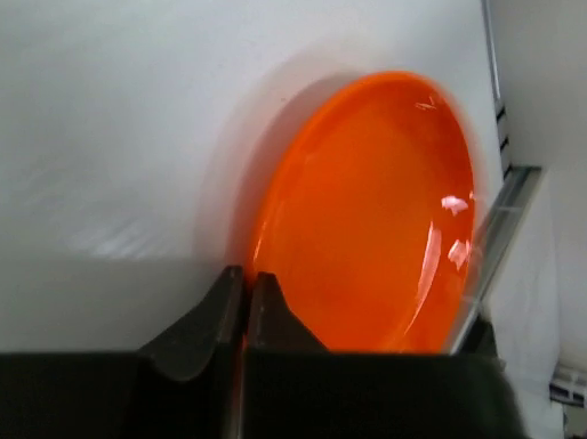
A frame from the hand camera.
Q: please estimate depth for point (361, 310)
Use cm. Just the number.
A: 20.8
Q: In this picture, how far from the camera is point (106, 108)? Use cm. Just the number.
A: 11.3
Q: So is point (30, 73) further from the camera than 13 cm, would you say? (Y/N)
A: N.
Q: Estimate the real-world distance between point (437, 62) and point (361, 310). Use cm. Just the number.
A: 14.9
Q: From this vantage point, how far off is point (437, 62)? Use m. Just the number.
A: 0.259
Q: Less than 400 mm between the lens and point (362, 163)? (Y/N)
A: Y.
